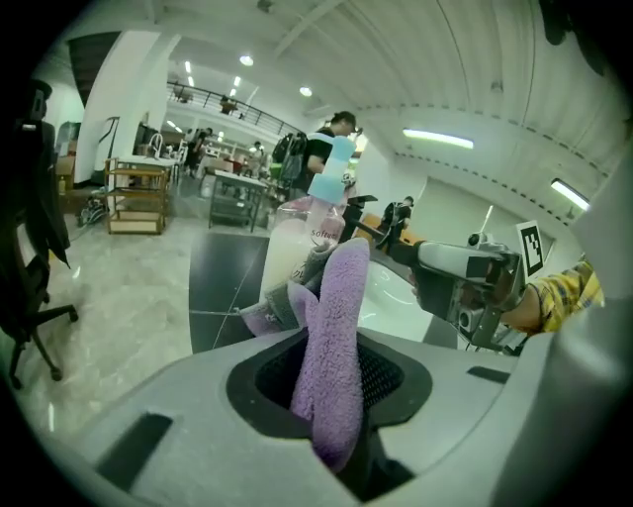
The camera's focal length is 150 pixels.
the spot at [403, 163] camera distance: 12 feet
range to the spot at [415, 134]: 6 feet
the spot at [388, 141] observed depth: 10 feet
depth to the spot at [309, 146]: 3 feet
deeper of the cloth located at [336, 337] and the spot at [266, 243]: The spot at [266, 243]
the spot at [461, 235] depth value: 10 feet
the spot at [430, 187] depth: 11 feet
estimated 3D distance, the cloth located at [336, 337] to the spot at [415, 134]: 10 feet
